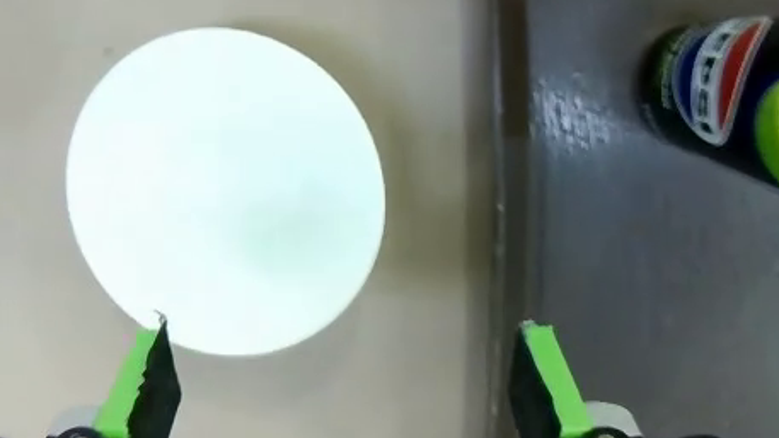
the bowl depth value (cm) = 20.7
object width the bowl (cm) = 11.5
